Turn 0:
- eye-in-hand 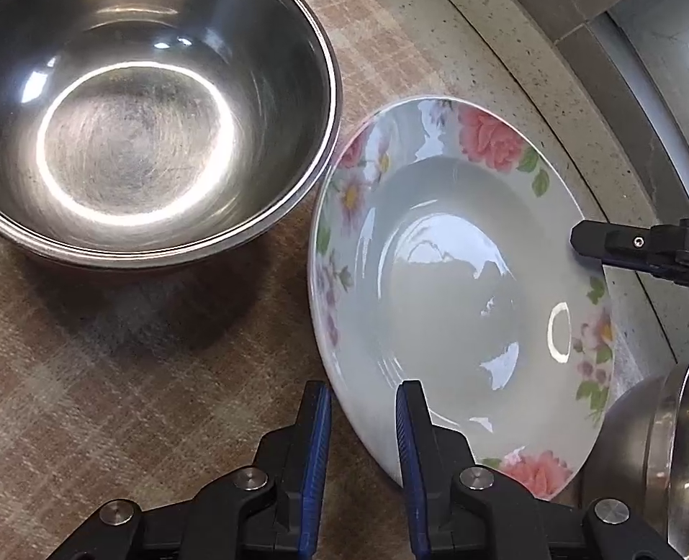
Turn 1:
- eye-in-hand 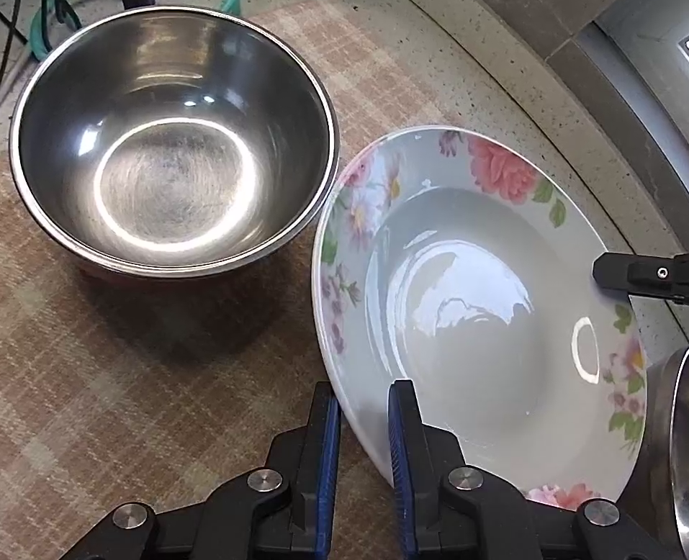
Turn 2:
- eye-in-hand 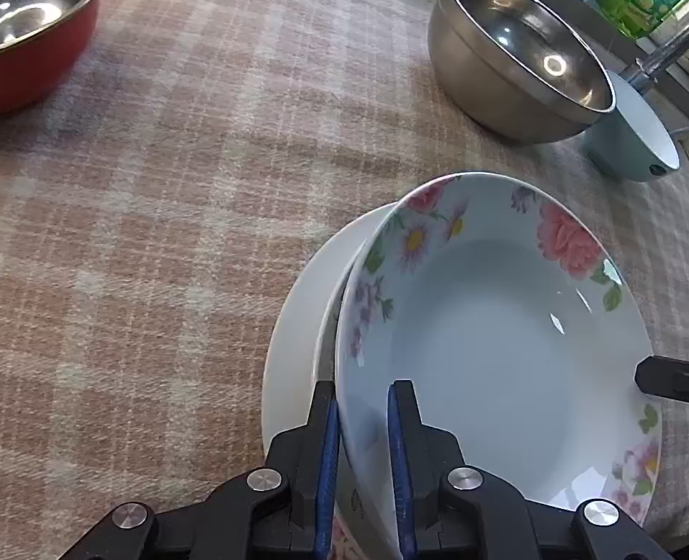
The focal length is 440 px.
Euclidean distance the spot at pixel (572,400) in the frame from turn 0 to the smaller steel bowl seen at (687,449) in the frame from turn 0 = 5.2 inches
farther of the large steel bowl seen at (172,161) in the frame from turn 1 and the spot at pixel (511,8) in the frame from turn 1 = the spot at pixel (511,8) in the frame from turn 1
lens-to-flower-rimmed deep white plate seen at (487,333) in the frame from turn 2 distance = 7.3 inches
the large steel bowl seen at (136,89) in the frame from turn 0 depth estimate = 5.0 inches
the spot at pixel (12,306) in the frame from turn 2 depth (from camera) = 5.6 inches
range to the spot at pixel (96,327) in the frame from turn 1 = 5.9 inches
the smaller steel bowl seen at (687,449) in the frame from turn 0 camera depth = 8.5 inches
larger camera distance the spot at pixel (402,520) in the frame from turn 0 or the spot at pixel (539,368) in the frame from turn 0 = the spot at pixel (539,368) in the frame from turn 0
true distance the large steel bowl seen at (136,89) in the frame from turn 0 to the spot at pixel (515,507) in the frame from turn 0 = 6.2 inches
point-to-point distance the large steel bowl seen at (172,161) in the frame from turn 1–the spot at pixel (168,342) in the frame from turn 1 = 2.8 inches
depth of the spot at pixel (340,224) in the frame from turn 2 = 8.5 inches
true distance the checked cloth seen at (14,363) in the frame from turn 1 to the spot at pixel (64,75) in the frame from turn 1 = 4.2 inches
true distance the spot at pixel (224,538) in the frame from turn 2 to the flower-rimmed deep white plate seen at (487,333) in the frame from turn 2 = 5.9 inches
